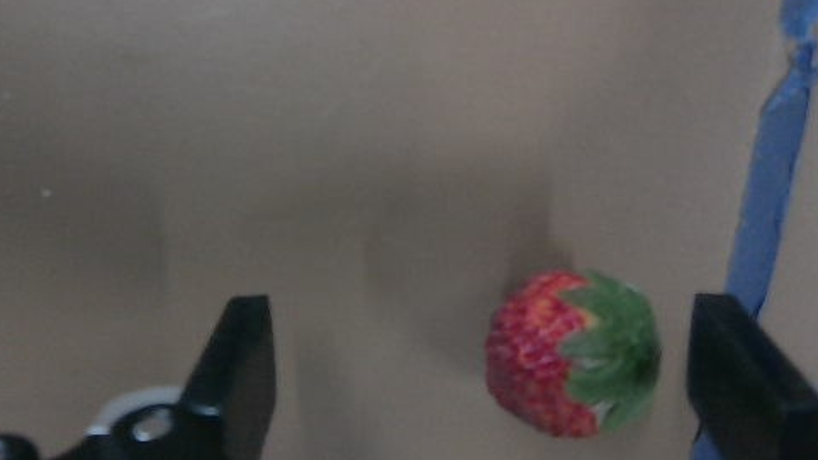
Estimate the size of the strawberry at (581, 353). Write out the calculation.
True size ~ 3.2 cm
Edges: (487, 353), (659, 353)
Size in pixels = 659 - 487 = 172 px
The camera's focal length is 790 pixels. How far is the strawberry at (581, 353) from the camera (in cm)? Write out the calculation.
Depth = focal length * true size / size in pixels = 790 * 3.2 / 172 = 14.7 cm
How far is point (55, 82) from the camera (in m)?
0.152
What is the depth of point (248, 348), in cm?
12.8
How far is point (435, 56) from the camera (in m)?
0.153
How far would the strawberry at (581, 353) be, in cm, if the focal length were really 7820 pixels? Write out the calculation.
Depth = focal length * true size / size in pixels = 7820 * 3.2 / 172 = 145.5 cm
